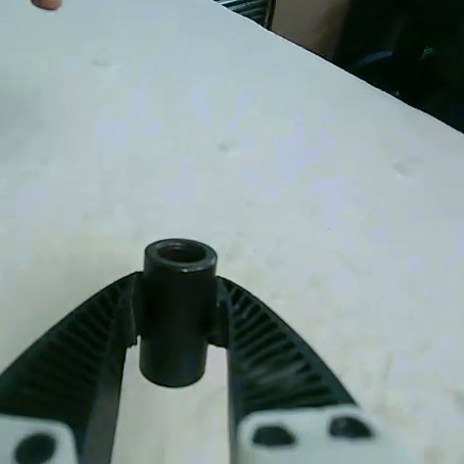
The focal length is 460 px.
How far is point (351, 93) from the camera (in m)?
0.449
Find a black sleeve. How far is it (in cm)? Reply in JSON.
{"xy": [177, 310], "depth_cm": 12.5}
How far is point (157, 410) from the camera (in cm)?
20.1
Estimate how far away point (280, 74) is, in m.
0.452
